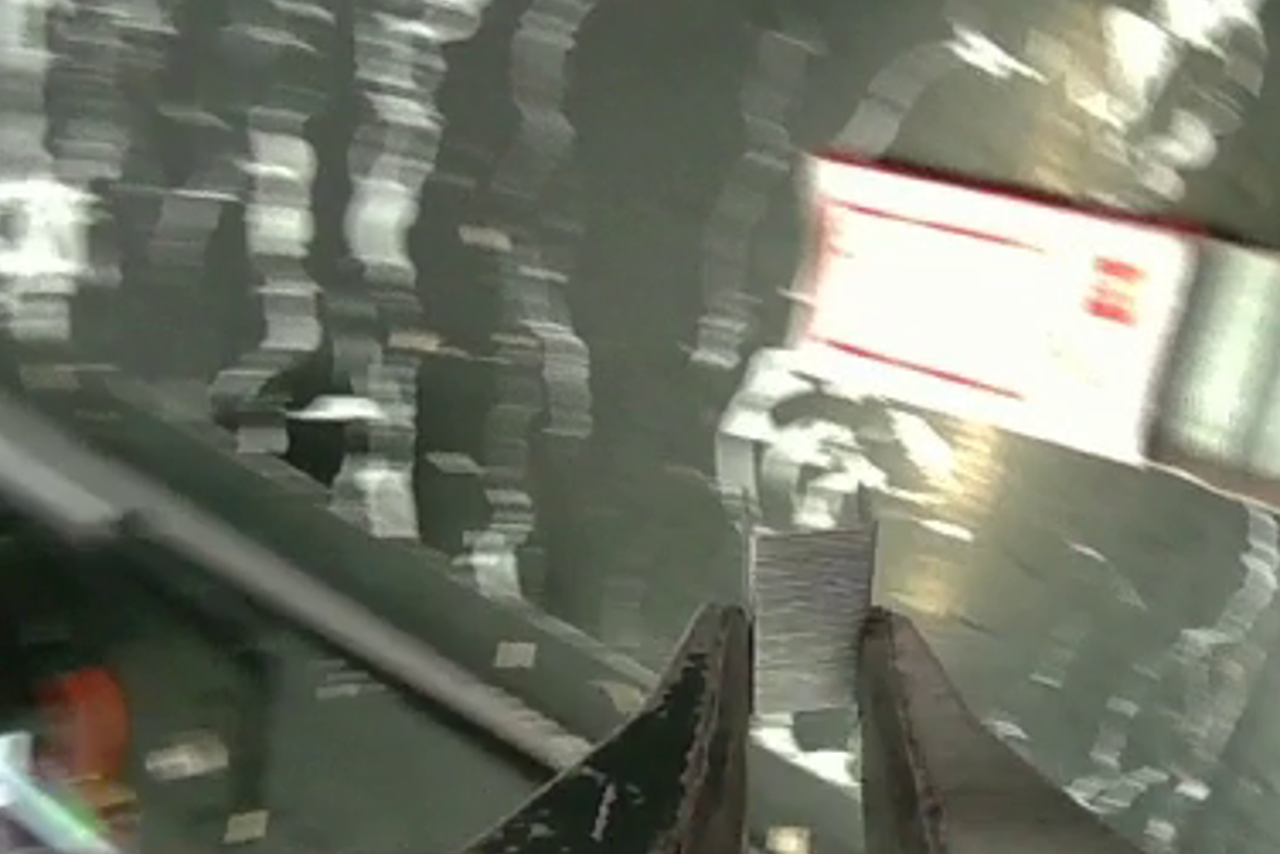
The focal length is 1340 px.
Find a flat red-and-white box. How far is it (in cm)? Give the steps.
Position in the image: (1193, 365)
Endpoints: (1149, 465), (1212, 239)
Apparent size = sqrt((1212 - 1149)**2 + (465 - 239)**2) = 235 px
Real size ~ 3.9 cm
Depth = focal length * real size / apparent size = 1340 * 3.9 / 235 = 22.2 cm
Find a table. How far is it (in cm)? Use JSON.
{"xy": [648, 399], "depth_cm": 28.5}
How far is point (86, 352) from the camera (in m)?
0.38
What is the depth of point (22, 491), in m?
0.40
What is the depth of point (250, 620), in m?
0.37
